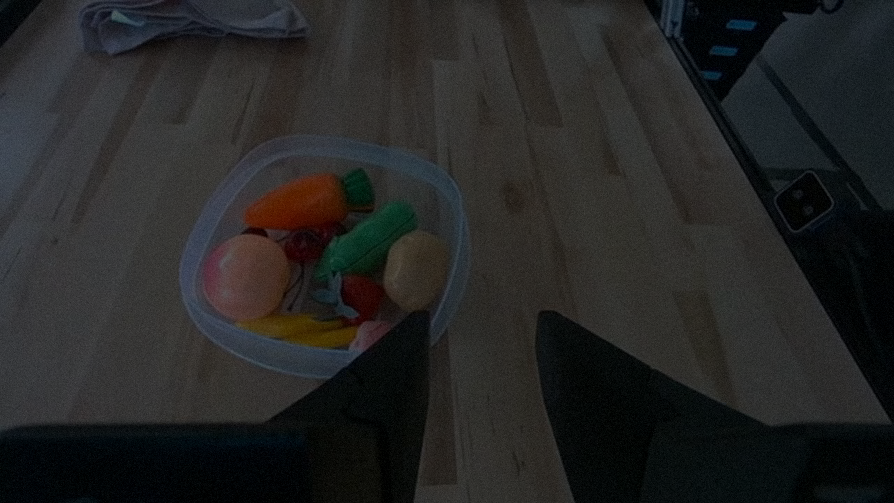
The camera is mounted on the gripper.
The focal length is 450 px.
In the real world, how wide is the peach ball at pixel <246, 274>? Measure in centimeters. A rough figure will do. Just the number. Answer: 5
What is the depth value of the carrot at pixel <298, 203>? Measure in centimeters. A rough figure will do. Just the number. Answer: 32
